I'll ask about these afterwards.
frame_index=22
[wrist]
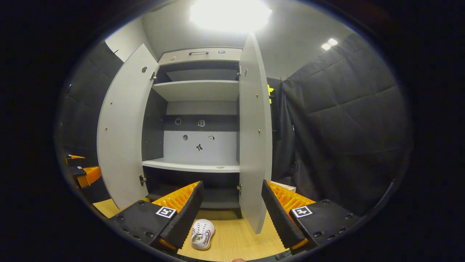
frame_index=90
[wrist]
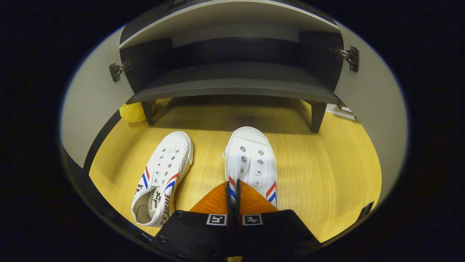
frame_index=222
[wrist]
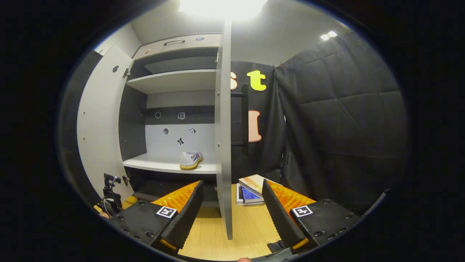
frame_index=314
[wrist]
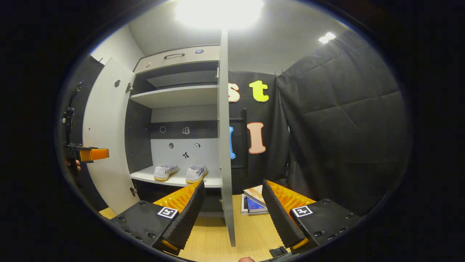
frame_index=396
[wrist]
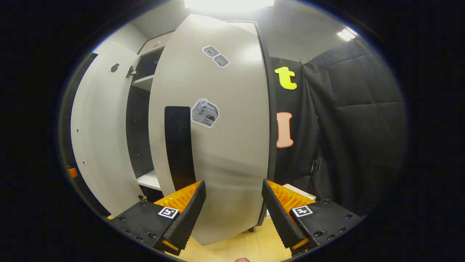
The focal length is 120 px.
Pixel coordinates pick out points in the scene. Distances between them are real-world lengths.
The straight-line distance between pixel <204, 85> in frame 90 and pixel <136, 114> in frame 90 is 27 cm.
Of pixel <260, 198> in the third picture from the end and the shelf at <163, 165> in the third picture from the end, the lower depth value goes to the shelf at <163, 165> in the third picture from the end.
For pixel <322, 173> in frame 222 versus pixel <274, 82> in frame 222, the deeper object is pixel <274, 82> in frame 222.
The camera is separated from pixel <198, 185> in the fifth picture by 14 cm.
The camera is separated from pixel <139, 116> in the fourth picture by 53 cm.
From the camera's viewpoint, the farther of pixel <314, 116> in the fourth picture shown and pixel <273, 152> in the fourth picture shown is pixel <273, 152> in the fourth picture shown.
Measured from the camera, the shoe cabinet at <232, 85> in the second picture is 17 cm away.
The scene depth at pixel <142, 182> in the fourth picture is 47 cm.
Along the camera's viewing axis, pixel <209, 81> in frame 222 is 56 cm out.
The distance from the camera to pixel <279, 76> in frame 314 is 121 cm.
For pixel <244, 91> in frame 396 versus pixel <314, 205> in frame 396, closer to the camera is pixel <314, 205> in frame 396.
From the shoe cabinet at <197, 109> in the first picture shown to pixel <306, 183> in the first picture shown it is 123 cm.
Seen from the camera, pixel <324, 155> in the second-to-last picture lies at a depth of 62 cm.
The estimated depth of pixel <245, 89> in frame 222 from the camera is 20 cm.
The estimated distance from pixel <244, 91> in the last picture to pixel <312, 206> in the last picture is 28 cm.
